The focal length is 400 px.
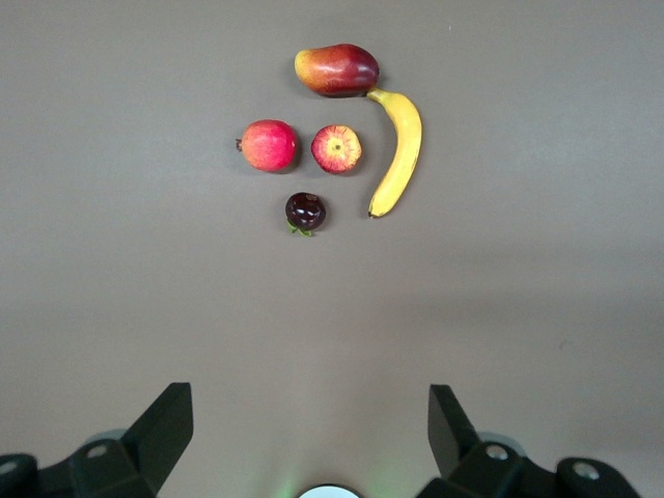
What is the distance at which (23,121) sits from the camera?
646 mm

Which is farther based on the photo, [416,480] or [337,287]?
[416,480]

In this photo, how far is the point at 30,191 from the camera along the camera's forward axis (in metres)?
0.664

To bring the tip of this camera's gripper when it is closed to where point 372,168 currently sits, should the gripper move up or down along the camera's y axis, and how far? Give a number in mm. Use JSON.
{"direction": "up", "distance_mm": 195}

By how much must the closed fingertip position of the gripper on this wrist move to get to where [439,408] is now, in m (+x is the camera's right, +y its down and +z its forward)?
(0.045, -0.010, -0.030)

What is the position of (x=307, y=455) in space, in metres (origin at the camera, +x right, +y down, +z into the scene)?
(-0.049, 0.361, 0.713)

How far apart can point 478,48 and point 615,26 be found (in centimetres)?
19.5

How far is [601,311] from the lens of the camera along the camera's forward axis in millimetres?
643

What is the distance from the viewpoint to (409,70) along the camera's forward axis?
0.604 m

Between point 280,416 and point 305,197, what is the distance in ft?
1.271

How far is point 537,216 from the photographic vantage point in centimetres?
62.6

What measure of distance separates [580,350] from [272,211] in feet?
1.811

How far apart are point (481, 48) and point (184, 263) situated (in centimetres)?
57.5

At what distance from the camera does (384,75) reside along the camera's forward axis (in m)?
0.607

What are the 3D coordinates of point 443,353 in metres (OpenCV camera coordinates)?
(0.180, 0.166, 0.668)

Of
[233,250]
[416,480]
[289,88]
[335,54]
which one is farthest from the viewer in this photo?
[416,480]

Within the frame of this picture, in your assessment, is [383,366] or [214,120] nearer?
[214,120]

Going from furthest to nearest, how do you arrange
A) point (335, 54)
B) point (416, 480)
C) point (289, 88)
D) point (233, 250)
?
point (416, 480), point (233, 250), point (289, 88), point (335, 54)

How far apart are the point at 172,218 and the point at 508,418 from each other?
0.657m

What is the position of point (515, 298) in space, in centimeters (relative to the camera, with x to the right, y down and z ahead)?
(29.1, 7.2, 64.7)

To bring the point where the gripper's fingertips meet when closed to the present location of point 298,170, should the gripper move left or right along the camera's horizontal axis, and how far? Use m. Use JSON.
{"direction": "left", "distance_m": 0.048}

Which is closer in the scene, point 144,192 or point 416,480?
point 144,192

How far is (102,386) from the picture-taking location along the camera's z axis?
713mm

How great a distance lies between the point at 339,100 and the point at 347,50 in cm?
7.6

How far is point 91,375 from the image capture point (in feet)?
2.331

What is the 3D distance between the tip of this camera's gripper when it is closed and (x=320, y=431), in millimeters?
595

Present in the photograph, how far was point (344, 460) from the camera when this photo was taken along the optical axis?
71.0cm
